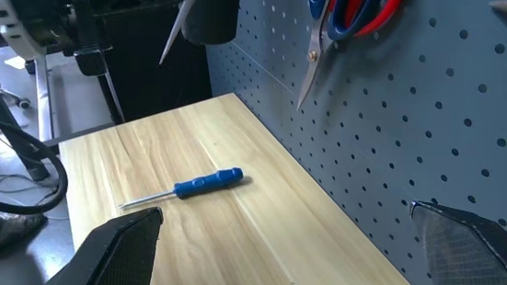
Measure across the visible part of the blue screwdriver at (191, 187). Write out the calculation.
True size ≈ 15.2 cm
Edge pixels: (123, 208), (242, 173)
Size in pixels = √((242 - 123)² + (208 - 173)²) = 124 px
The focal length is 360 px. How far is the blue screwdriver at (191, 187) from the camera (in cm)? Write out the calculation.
Depth = focal length × true size / size in pixels = 360 × 15.2 / 124 = 44.1 cm
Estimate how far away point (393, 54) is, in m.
0.263
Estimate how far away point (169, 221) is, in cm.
42.2
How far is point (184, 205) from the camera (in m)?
0.440
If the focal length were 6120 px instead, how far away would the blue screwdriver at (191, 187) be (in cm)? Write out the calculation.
Depth = focal length × true size / size in pixels = 6120 × 15.2 / 124 = 750.2 cm
